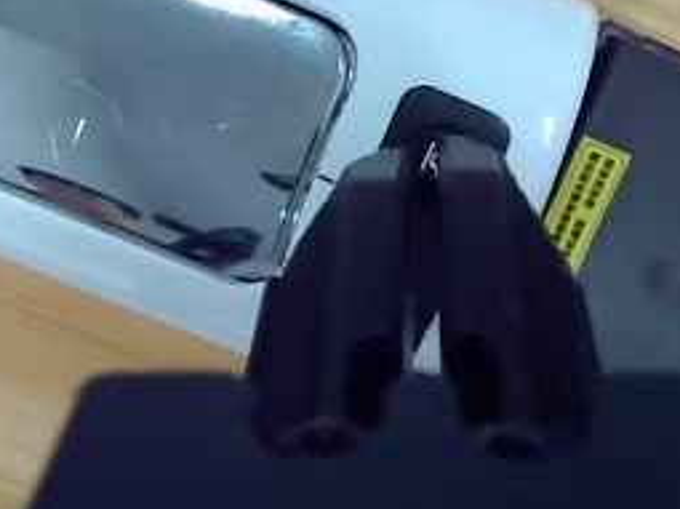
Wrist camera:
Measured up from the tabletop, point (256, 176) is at 0.219m.
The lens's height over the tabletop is 0.356m.
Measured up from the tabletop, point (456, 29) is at 0.212m.
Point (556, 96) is 0.213m above the tabletop.
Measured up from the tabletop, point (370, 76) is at 0.218m.
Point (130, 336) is 0.000m above the tabletop.
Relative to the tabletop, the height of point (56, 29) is 0.220m.
